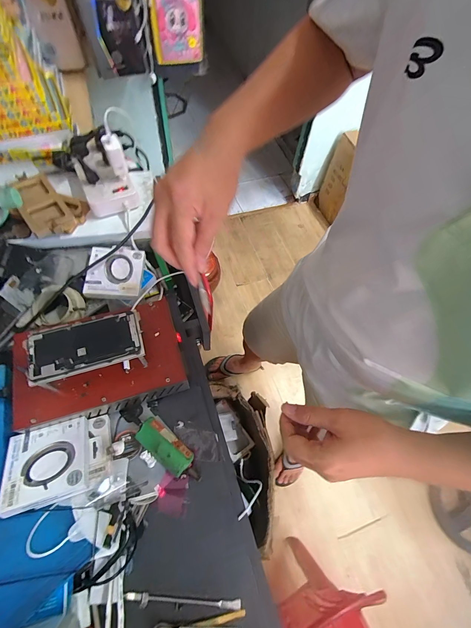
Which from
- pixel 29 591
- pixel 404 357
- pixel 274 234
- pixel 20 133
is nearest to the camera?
pixel 404 357

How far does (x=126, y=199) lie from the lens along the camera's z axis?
60.3 centimetres

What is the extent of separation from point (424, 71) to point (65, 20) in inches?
45.68

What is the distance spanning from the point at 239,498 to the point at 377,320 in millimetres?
388

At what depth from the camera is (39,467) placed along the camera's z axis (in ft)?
1.32

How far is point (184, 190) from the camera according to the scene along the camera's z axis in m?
0.28

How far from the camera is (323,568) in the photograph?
3.285 feet

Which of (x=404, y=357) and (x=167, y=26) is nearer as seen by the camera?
(x=404, y=357)

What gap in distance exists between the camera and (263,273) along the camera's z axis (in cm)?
163.5

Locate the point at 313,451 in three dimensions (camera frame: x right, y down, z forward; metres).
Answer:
(0.086, 0.151, 0.313)

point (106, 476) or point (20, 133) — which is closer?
point (106, 476)

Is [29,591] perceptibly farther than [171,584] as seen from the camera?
No

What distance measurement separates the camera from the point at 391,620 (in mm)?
972

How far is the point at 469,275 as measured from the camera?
7.97 inches

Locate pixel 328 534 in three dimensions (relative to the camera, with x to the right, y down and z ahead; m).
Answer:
(0.352, 0.839, 1.088)

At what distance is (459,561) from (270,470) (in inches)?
33.29

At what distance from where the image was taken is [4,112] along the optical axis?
59.4cm

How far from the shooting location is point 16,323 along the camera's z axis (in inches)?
20.79

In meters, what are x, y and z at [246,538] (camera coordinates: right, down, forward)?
(0.018, 0.362, 0.460)

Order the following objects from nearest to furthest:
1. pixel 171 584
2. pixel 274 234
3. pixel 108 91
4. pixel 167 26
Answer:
pixel 171 584 → pixel 167 26 → pixel 108 91 → pixel 274 234

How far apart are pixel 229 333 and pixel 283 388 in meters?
0.37

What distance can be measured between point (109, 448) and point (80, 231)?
42.5cm

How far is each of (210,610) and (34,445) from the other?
343 millimetres
